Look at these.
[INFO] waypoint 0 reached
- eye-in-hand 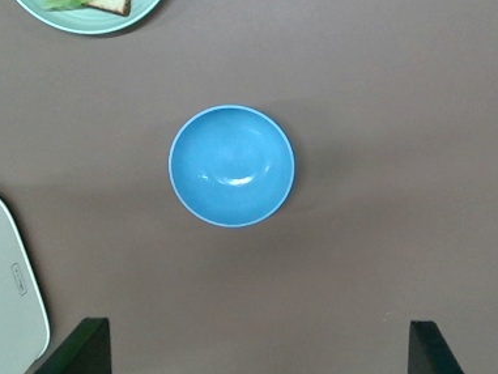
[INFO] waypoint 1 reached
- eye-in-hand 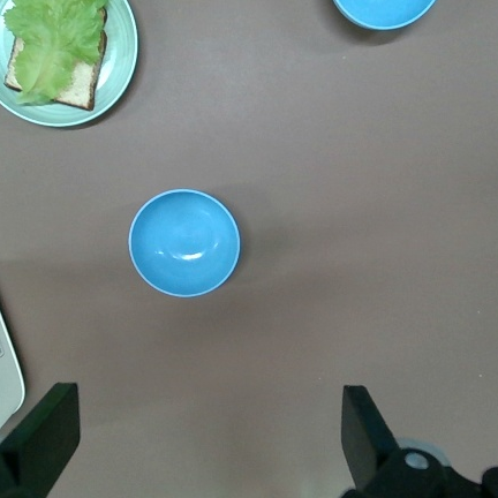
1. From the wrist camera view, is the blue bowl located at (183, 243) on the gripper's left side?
Yes.
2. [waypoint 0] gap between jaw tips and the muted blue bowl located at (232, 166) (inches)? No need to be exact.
About 17 inches.
